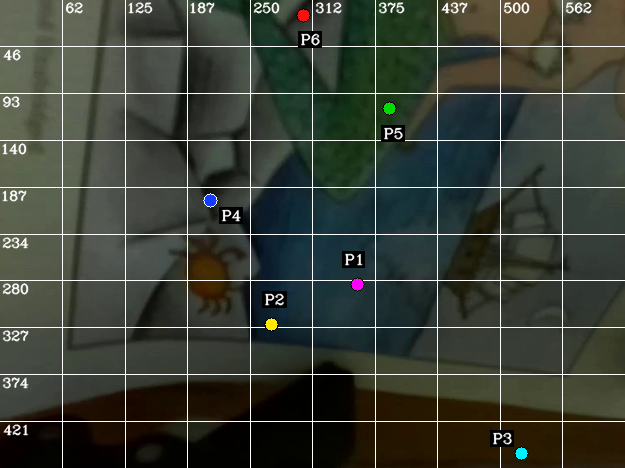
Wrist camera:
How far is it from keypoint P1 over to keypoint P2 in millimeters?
About 20 mm apart.
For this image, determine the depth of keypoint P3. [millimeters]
Keypoint P3 sits about 185 mm away.
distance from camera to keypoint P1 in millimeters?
It's 129 mm away.
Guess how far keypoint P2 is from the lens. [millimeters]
130 mm from the camera.
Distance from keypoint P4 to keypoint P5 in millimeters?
approx 36 mm
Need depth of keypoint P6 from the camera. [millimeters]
100 mm or so.
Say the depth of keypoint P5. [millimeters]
Roughly 110 mm.
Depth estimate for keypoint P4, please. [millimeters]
It's about 113 mm away.
